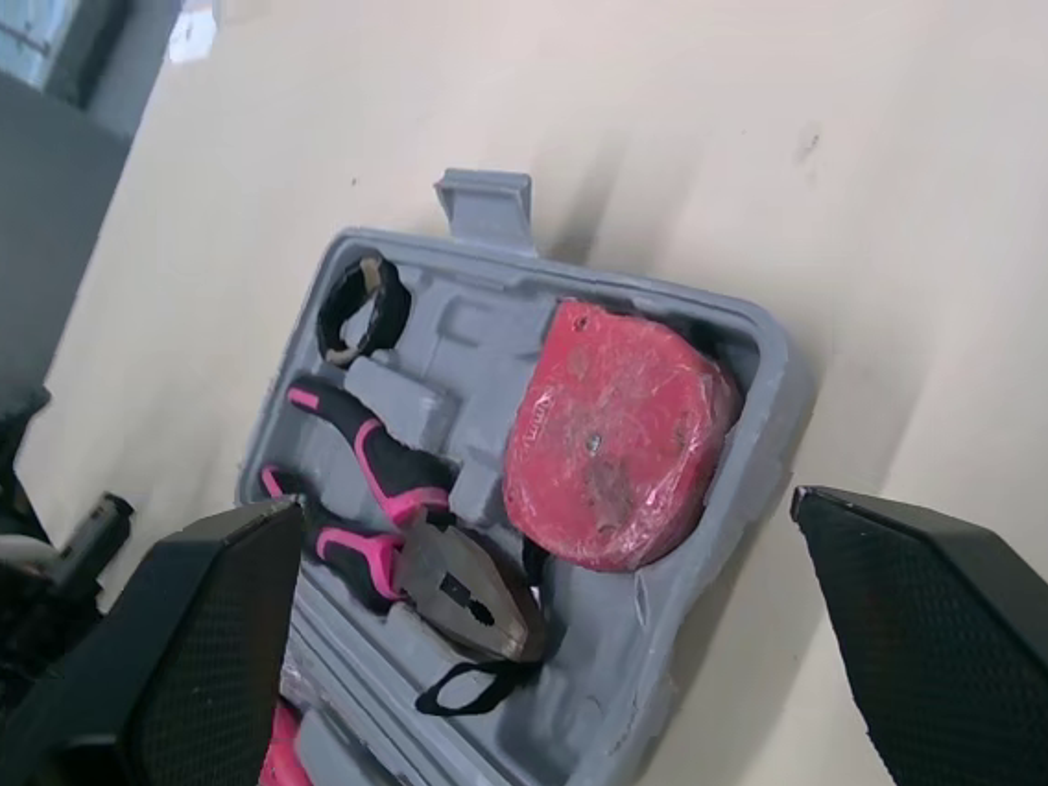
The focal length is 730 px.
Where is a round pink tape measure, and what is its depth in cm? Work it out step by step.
Location: (613, 436)
Opposite edges: (572, 561), (660, 324)
Size in the image = sqrt((660 - 572)**2 + (561 - 324)**2) = 253 px
Real size ~ 5.8 cm
Distance = focal length * real size / size in the image = 730 * 5.8 / 253 = 16.7 cm
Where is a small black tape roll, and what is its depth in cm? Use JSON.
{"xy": [357, 305], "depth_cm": 28.3}
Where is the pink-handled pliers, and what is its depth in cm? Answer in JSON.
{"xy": [462, 583], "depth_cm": 19.8}
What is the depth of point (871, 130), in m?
0.165
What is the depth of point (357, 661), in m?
0.229
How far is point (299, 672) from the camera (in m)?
0.256
